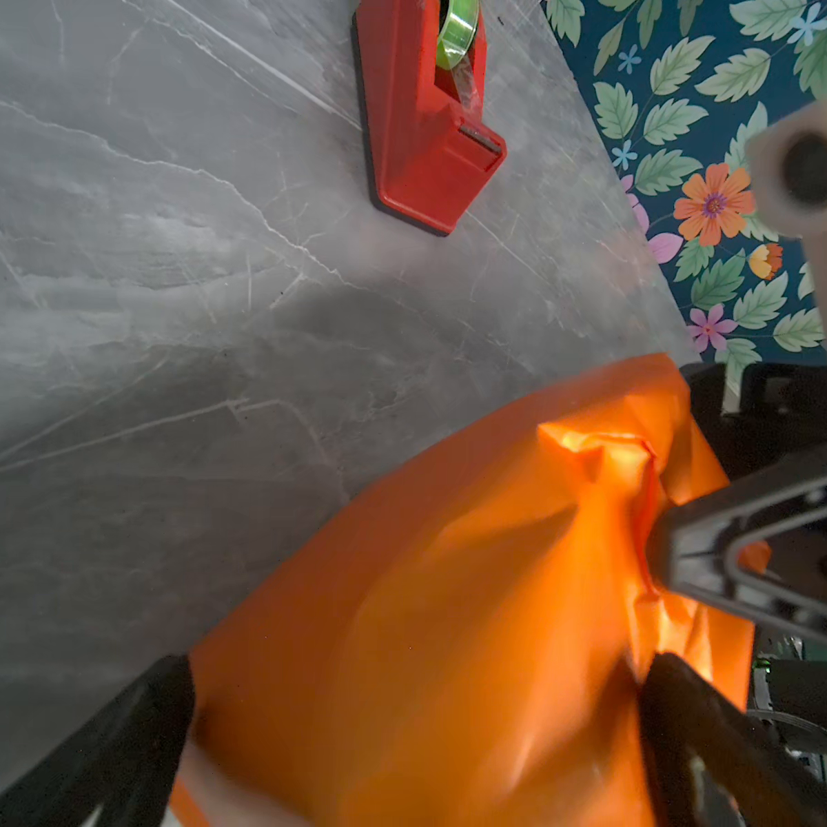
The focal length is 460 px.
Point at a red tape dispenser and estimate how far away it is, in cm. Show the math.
Position in the image: (417, 41)
Edges: (364, 122), (482, 107)
Span in the image = √((482 - 364)² + (122 - 107)²) = 119 px
Real span ≈ 7.3 cm
Distance = focal length × real span / span in the image = 460 × 7.3 / 119 = 28.2 cm
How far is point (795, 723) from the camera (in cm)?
35.3
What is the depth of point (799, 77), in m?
0.504
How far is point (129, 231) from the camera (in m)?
0.188
